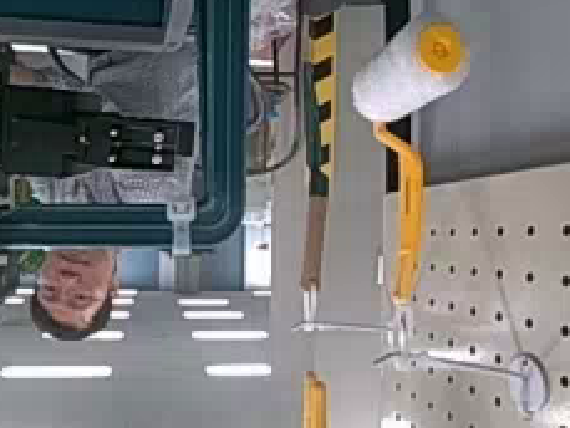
(1) Work out how far pixel [471, 125] is from the camera's viewpoint. Answer in a sentence.
Solution: Seen from the camera, pixel [471, 125] lies at a depth of 477 millimeters.
(2) Can you tell if pixel [416, 401] is more than 300 millimeters away from the camera? Reply YES or NO.
Solution: YES.
(3) Which of pixel [185, 376] and pixel [401, 145] is at the front, depth-wise? Answer in a sentence.
Solution: Between pixel [185, 376] and pixel [401, 145], the one closer to the camera is pixel [401, 145].
